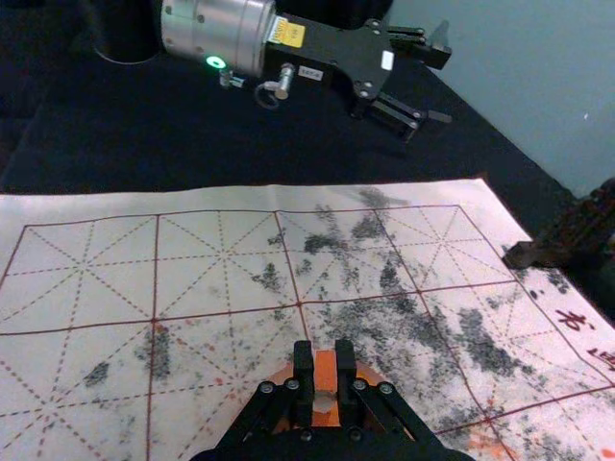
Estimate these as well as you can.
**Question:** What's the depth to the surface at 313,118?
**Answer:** ~18.8 inches.

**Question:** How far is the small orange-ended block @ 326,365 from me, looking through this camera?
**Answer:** ~5.8 inches.

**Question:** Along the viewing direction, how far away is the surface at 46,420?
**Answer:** ~7.8 inches.

